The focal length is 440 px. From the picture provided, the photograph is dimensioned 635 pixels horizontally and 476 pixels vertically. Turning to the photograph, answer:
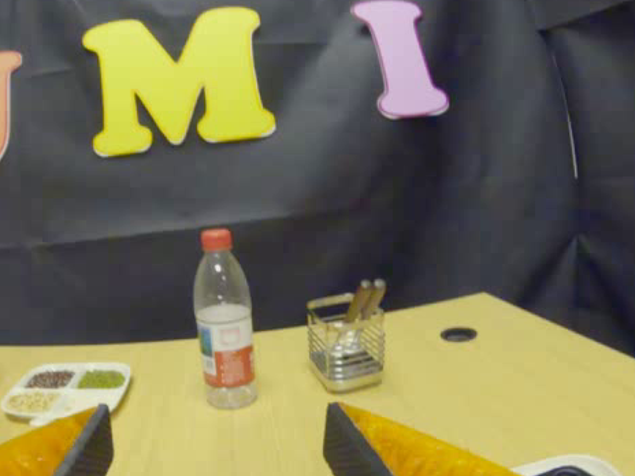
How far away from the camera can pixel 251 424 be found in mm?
444

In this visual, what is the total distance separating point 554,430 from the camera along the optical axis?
35.7 centimetres

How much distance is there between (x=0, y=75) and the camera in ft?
2.172

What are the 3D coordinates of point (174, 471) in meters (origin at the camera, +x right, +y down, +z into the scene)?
(-0.123, 0.260, 0.350)

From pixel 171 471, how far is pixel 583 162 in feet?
3.478

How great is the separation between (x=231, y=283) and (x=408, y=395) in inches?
10.22

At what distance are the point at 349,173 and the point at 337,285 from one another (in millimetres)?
261

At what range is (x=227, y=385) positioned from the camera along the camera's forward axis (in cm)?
47.0

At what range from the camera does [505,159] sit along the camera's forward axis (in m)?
0.934

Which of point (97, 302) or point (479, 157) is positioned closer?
point (97, 302)

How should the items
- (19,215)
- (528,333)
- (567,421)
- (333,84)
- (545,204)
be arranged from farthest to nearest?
(545,204)
(333,84)
(19,215)
(528,333)
(567,421)

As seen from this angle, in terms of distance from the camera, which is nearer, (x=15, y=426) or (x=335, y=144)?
(x=15, y=426)

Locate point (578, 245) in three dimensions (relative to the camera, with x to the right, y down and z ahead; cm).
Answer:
(66.6, 3.1, 96.8)

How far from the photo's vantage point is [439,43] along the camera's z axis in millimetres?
875

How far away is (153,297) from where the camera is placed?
800mm

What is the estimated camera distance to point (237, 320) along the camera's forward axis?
468mm

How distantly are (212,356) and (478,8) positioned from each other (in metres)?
1.013

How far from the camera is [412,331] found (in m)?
0.686

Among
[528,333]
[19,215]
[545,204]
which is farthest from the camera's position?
[545,204]

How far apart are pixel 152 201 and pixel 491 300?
0.677m

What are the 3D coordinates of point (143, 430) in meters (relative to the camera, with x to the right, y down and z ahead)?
(-0.183, 0.253, 0.423)

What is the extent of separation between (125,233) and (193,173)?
18.6 centimetres

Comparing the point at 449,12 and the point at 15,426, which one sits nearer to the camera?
the point at 15,426
